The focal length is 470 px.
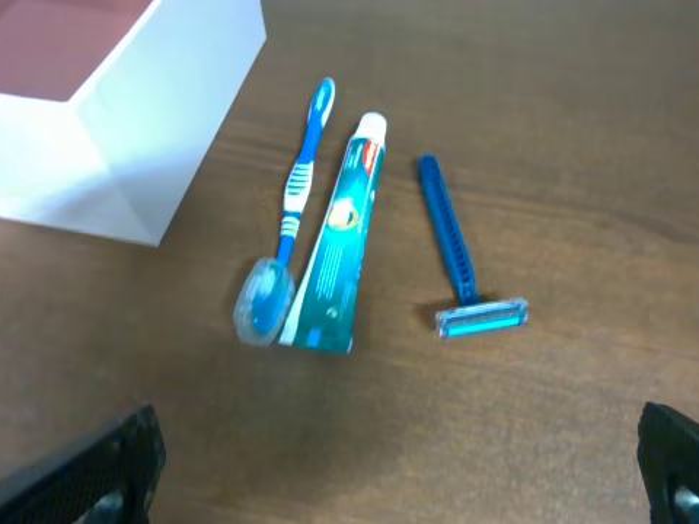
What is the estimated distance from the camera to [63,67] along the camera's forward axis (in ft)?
1.090

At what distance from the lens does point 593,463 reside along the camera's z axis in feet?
0.639

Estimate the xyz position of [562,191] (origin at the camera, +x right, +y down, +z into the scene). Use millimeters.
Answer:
(129, -43, 275)

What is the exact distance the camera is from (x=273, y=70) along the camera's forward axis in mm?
335

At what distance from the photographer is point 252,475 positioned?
197 millimetres

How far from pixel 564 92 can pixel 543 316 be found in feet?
0.602

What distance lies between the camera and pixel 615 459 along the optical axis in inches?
7.69

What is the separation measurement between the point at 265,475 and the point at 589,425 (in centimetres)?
14.2

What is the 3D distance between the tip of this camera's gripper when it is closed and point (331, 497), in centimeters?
11.6

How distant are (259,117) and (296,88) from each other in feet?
0.121

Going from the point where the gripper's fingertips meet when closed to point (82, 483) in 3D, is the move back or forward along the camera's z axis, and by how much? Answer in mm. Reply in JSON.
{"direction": "back", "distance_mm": 19}

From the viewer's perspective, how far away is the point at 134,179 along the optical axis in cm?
22.6

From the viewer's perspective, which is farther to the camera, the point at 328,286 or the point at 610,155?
the point at 610,155

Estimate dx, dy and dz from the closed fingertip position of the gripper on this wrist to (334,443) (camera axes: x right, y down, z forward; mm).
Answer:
(-14, 43, 108)

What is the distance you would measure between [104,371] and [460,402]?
6.36 inches

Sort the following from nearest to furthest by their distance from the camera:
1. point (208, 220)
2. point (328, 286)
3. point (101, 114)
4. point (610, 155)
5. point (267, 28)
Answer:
point (101, 114)
point (328, 286)
point (208, 220)
point (610, 155)
point (267, 28)

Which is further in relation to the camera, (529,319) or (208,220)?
(208,220)

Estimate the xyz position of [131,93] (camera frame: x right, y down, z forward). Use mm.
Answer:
(-93, -72, 209)

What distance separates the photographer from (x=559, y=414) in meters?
0.206

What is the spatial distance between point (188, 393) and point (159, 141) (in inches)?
4.78

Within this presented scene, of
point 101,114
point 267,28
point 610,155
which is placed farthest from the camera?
point 267,28

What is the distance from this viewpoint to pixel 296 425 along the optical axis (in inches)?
8.15

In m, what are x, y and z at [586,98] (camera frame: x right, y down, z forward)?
(0.168, -0.117, 0.321)

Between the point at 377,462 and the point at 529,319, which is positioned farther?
the point at 529,319

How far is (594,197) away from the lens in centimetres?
27.3

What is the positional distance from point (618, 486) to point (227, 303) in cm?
19.5

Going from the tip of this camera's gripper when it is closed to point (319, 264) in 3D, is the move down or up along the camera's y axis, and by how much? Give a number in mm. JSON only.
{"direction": "up", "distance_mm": 33}
